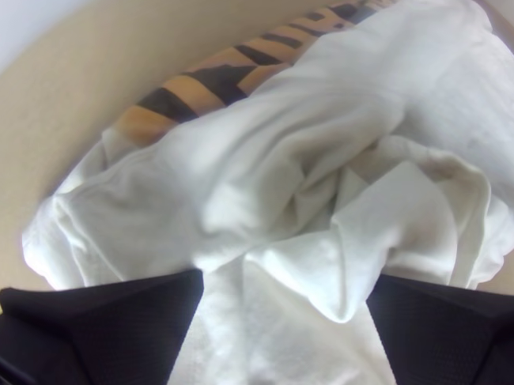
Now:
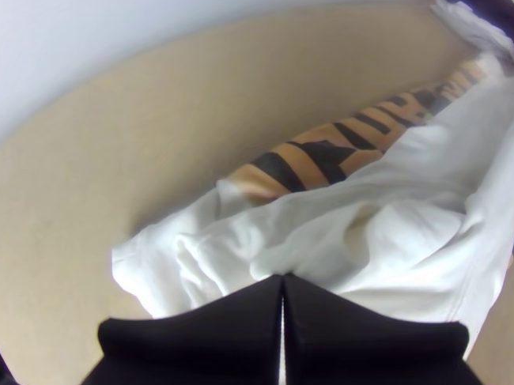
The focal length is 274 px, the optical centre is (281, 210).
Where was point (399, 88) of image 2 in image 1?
[317, 6]
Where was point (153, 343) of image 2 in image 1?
on the gripper
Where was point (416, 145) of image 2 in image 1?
[332, 51]
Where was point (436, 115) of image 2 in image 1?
[359, 23]
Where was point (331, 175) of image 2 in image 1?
[228, 97]
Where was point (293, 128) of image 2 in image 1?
[192, 61]
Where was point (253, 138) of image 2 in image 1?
[150, 81]
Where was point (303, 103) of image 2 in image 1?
[204, 35]
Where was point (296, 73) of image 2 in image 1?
[198, 8]
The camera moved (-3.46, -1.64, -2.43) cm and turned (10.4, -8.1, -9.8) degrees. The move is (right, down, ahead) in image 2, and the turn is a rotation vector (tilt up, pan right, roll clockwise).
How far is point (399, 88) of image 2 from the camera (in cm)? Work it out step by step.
Match in image 1: (317, 6)
Lens distortion: too large to triangulate
Depth by eye ≈ 27.6 cm
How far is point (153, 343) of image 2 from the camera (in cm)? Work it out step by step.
Match in image 1: it moves with the camera, so can't triangulate
Depth by eye ≈ 4.0 cm
